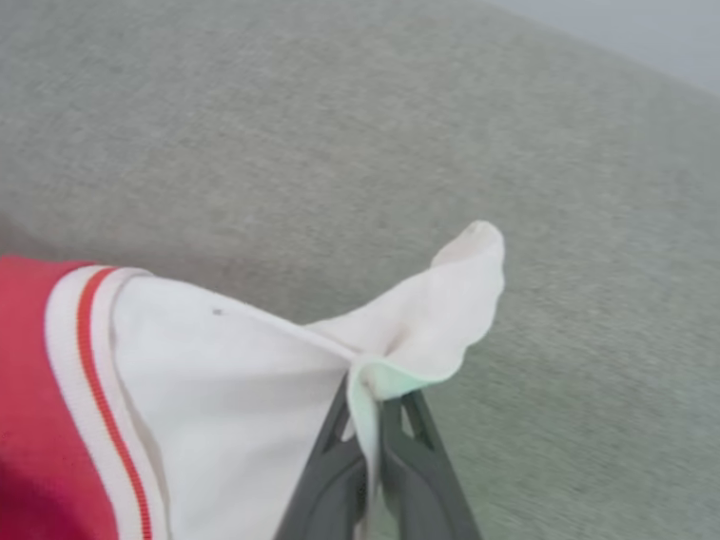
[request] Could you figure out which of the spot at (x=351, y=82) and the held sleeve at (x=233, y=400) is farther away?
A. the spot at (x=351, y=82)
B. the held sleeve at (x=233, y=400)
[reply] A
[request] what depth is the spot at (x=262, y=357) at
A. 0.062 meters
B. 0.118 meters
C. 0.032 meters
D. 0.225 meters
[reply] B
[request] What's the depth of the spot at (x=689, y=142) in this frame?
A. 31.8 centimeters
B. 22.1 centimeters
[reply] B
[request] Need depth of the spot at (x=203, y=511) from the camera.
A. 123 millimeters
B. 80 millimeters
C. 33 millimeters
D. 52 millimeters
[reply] A
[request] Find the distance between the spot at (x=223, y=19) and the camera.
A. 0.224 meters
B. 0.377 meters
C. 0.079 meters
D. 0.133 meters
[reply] A
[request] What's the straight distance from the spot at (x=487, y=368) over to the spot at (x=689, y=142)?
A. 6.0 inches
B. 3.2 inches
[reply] A
